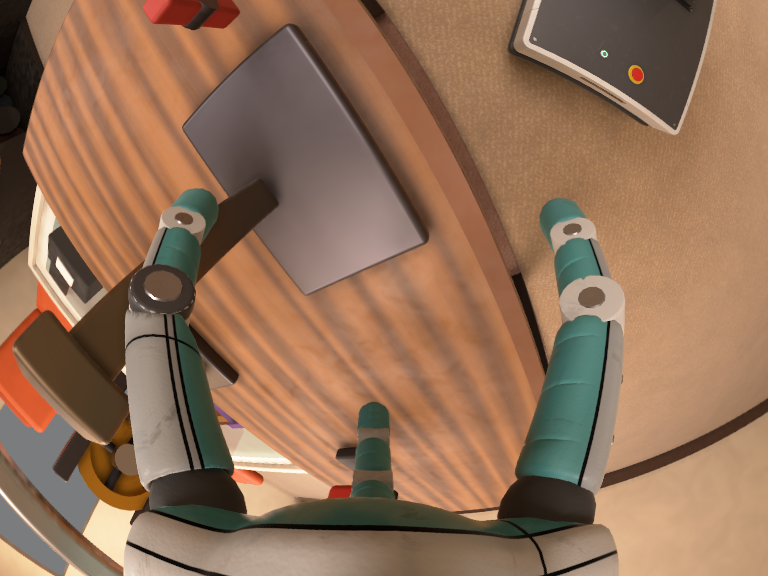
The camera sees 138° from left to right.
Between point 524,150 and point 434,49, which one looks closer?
point 434,49

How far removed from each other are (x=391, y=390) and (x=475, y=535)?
1.097ft

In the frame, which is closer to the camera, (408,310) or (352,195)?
(352,195)

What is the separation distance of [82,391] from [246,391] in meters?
0.387

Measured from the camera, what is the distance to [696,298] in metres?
0.997

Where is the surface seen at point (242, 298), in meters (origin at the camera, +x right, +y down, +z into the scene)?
(-0.144, 0.011, 0.304)

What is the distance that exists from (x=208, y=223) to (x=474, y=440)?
415 millimetres

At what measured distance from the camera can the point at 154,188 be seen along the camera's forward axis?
0.795 feet

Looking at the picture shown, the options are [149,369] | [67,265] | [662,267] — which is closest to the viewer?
[149,369]

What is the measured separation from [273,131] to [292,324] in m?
0.189

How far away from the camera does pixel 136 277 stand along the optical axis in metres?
0.061

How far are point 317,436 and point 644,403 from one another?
6.809ft

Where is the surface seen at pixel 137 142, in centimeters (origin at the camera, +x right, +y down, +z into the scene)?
(-23.1, -13.6, 21.5)

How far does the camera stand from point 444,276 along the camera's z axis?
25.0cm

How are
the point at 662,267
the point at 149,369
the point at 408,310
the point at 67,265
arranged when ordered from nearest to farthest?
the point at 149,369 → the point at 408,310 → the point at 67,265 → the point at 662,267

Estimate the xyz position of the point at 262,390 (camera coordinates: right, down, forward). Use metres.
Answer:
(-0.167, 0.141, 0.403)

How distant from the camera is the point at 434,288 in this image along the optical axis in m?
0.258

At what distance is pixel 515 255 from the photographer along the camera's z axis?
1.084m

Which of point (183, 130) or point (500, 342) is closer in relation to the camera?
point (183, 130)

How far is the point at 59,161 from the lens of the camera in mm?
235

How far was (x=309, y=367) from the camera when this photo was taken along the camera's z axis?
1.145 feet

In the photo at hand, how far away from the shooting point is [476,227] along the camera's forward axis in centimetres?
22.1

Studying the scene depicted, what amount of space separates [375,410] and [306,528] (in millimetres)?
155
